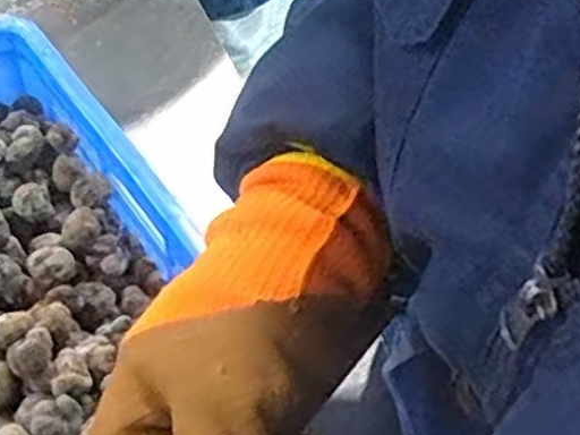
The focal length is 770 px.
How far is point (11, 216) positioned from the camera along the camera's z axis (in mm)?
550

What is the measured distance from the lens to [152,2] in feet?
2.495

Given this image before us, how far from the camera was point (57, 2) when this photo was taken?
29.76 inches

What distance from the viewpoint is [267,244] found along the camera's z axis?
0.956 feet

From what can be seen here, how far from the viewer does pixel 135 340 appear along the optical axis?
0.935 ft

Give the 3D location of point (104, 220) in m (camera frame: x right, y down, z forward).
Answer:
(-0.141, 0.003, 0.574)

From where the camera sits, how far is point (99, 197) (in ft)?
1.888

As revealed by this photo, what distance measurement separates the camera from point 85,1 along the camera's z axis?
2.499 feet

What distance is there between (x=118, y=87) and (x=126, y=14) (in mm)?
97

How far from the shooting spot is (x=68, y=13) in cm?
75.1

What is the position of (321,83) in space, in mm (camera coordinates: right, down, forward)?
(12, -55, 312)

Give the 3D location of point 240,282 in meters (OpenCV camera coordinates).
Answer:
(-0.019, 0.023, 0.281)

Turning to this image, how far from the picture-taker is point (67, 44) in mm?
719
